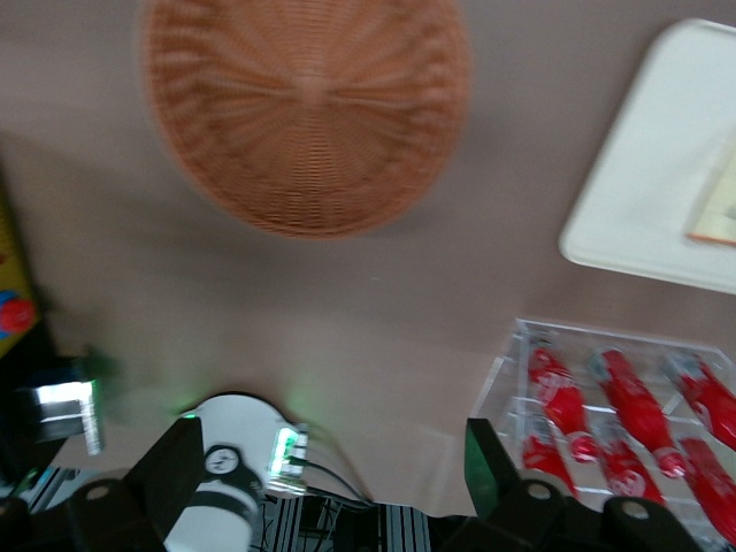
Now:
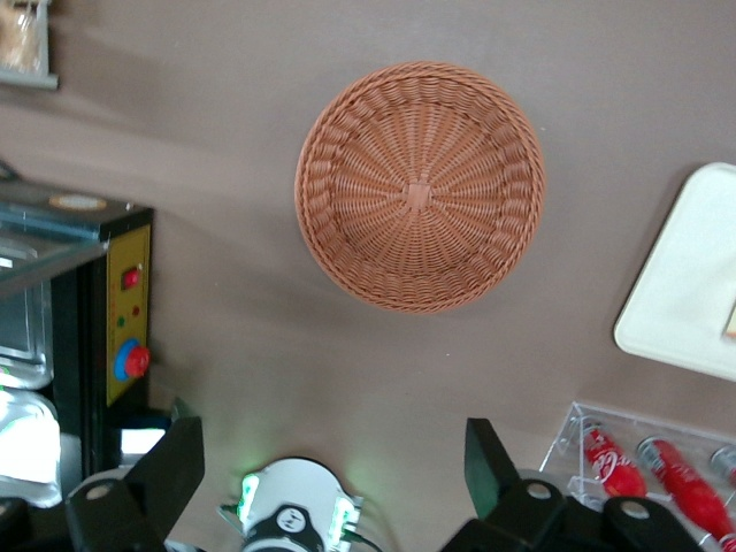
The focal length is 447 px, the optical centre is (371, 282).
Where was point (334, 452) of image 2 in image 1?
[269, 384]
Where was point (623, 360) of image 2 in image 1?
[572, 270]
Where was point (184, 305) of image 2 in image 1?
[64, 245]
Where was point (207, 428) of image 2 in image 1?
[129, 372]
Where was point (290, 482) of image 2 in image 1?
[223, 420]
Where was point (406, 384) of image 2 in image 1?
[334, 313]
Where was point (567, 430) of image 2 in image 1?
[511, 348]
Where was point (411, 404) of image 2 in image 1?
[342, 332]
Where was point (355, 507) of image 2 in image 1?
[301, 433]
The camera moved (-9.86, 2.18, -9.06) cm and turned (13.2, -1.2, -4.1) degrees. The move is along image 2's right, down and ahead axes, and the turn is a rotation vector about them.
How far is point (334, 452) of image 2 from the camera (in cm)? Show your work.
In image 1: (269, 384)
Lens distortion: small
Without the rotation = (269, 384) rotated by (-13.2, 1.2, 4.1) degrees = (259, 491)
Shift in x = 259 - 334 = -75 px
Pixels from centre = 259 - 371 = -112 px
Depth = (focal length × move right - pixels from centre × move ahead) / shift = (447 × (-9.86) - (-112) × (-9.06)) / (-75) = (-4407.42 - 1014.72) / (-75) = -5422.14 / (-75) = 72.3 cm
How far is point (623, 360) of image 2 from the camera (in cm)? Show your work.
In image 1: (572, 270)
Lens distortion: small
Without the rotation = (572, 270) rotated by (-13.2, 1.2, 4.1) degrees = (585, 390)
Shift in x = 585 - 623 = -38 px
Pixels from centre = 585 - 371 = 214 px
Depth = (focal length × move right - pixels from centre × move ahead) / shift = (447 × (-9.86) - 214 × (-9.06)) / (-38) = (-4407.42 - (-1938.84)) / (-38) = -2468.58 / (-38) = 65.0 cm
